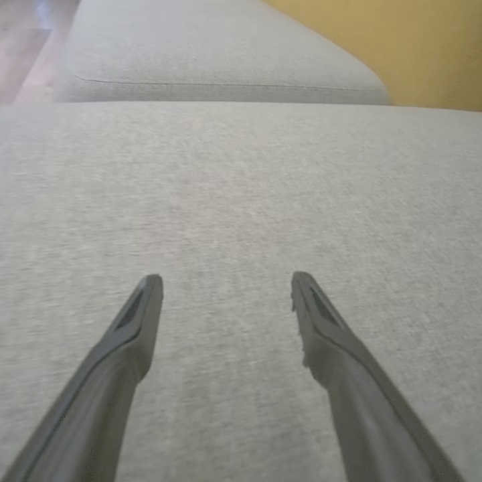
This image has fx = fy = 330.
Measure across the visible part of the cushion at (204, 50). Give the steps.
Physical span ≈ 49.7 cm
Endpoints: (65, 50), (346, 52)
Span in the image = √((346 - 65)² + (52 - 50)²) = 281 px
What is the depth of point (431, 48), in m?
0.527
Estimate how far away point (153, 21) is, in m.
0.564
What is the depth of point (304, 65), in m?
0.517
